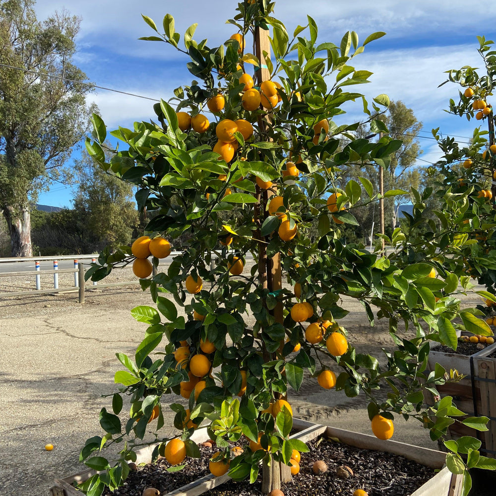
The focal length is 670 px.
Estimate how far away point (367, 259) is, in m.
2.01
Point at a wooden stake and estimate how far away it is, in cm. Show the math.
Position in the image: (272, 263)
Edges: (258, 27), (275, 485)
Size in pixels = √((275 − 258)² + (485 − 27)²) = 458 px
Actual size ≈ 166.5 cm
Depth = focal length × actual size / size in pixels = 670 × 166.5 / 458 = 243.6 cm
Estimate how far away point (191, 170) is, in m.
1.85
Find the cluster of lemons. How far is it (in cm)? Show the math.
Position in the image: (146, 251)
Edges: (133, 273), (161, 237)
Size in pixels = √((161 − 133)² + (273 − 237)²) = 46 px
Actual size ≈ 13.9 cm
Depth = focal length × actual size / size in pixels = 670 × 13.9 / 46 = 202.5 cm
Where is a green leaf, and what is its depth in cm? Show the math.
Position in the image: (258, 170)
Edges: (238, 164), (279, 175)
Size in pixels = √((279 − 238)² + (175 − 164)²) = 42 px
Actual size ≈ 12.7 cm
Depth = focal length × actual size / size in pixels = 670 × 12.7 / 42 = 202.6 cm
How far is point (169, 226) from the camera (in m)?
2.00
